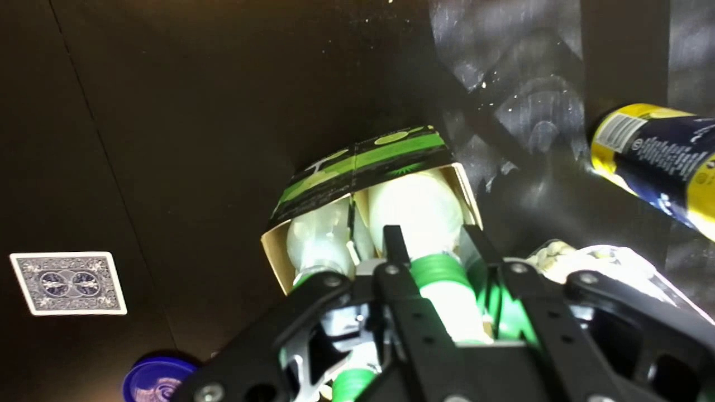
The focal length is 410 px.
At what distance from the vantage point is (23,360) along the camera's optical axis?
1.315ft

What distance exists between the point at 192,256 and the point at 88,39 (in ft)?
0.59

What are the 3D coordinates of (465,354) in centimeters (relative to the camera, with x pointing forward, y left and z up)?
(9.1, -2.3, -3.3)

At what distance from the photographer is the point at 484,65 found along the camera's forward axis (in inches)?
11.10

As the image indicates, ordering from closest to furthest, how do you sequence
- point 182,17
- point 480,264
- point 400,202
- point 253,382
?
1. point 253,382
2. point 480,264
3. point 400,202
4. point 182,17

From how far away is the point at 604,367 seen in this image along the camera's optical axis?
0.251ft

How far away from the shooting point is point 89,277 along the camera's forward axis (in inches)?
14.27

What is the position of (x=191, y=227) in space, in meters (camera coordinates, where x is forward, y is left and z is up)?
(0.340, 0.140, -0.019)

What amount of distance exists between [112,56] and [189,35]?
5.9 cm

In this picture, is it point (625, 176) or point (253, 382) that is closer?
point (253, 382)

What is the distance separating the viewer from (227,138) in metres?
0.31

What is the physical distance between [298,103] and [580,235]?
0.24m

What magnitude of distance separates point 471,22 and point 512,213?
0.14 metres

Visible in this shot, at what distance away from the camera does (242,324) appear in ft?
1.23

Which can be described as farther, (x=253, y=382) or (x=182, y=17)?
(x=182, y=17)

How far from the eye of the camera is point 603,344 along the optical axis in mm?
113

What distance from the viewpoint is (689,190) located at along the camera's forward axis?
200mm
